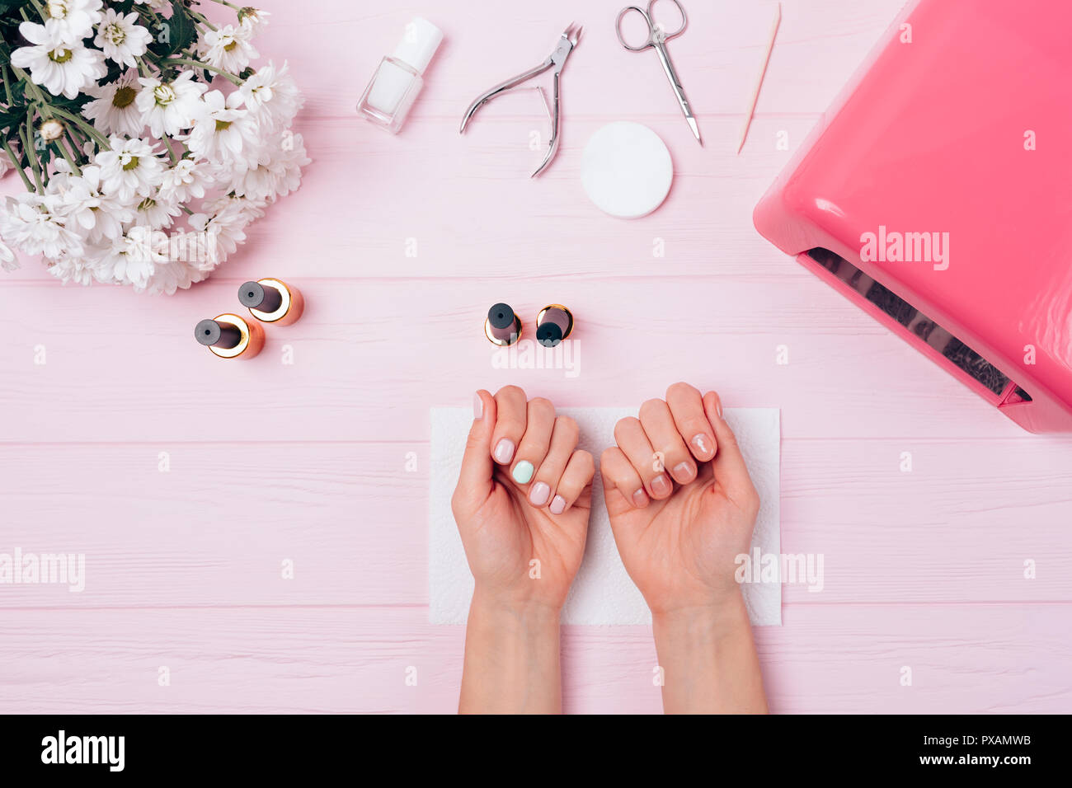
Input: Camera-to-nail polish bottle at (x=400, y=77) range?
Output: about 475 millimetres
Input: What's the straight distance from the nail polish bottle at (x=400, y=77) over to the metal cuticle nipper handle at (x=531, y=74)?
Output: about 78 millimetres
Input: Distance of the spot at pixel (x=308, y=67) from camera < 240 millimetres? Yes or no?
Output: no
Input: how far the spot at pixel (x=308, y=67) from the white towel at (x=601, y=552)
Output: about 352 millimetres
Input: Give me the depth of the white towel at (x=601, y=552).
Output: about 499 millimetres
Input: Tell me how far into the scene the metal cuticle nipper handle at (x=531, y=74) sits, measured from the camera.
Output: about 478 millimetres
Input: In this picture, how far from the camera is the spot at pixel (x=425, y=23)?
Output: about 472 millimetres
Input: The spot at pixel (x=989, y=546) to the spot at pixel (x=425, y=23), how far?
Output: about 468 millimetres
